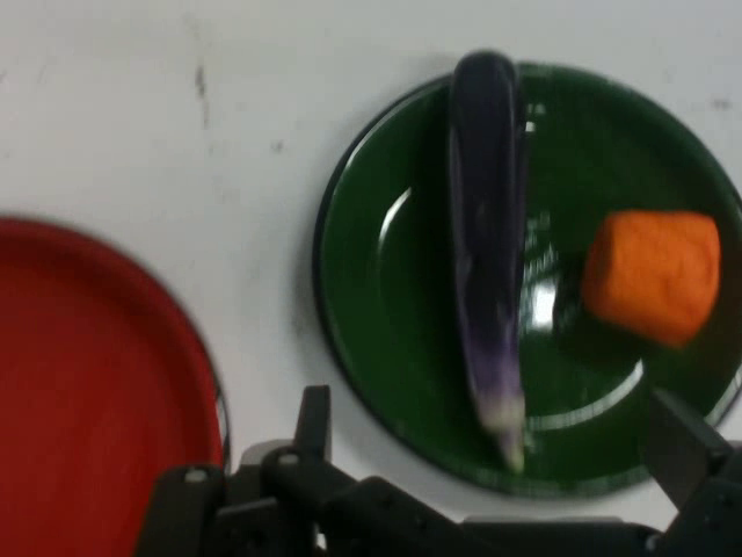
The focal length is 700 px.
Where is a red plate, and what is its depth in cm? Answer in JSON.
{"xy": [93, 383], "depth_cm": 34.8}
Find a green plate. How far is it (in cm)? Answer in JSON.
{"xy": [383, 290], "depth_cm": 36.7}
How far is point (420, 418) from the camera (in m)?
0.34
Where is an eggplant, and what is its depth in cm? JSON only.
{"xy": [487, 232], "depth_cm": 33.6}
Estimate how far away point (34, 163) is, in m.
0.38
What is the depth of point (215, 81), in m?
0.39
